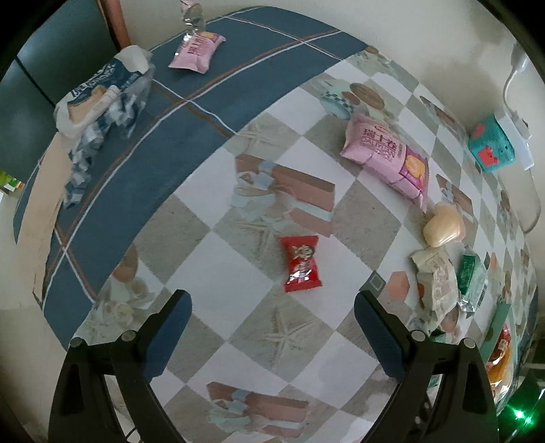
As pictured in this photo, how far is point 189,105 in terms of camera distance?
7.13 inches

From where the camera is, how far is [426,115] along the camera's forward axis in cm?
22.1

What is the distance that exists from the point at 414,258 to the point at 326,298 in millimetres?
99

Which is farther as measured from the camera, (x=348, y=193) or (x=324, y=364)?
(x=348, y=193)

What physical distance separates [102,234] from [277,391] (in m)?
0.212

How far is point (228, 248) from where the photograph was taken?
0.160m

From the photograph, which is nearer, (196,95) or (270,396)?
(270,396)

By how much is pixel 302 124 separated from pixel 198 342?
0.220 metres

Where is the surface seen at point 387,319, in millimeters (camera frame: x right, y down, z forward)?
(51, 38, 77)

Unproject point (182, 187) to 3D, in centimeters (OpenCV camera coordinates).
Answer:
(-7.6, -4.0, 16.5)

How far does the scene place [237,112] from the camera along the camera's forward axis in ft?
0.603

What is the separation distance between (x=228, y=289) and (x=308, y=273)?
0.062 m

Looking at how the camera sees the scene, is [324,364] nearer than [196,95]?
Yes

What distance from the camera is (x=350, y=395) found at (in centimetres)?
14.4

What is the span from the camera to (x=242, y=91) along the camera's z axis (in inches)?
7.49

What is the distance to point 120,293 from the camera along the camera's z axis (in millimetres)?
143

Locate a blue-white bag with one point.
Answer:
(98, 98)

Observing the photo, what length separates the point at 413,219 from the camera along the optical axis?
182 millimetres
